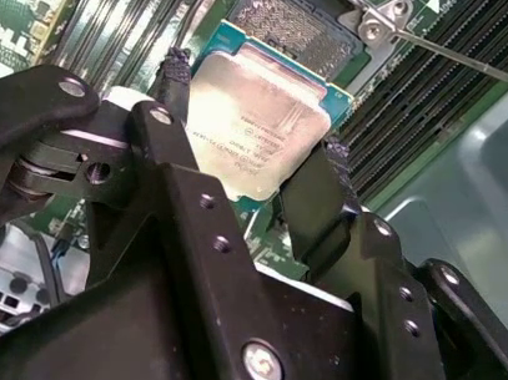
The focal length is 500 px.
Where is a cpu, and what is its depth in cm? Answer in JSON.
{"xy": [256, 126], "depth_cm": 14.3}
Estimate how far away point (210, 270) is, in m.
0.07
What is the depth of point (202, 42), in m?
0.20
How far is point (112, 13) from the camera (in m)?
0.19
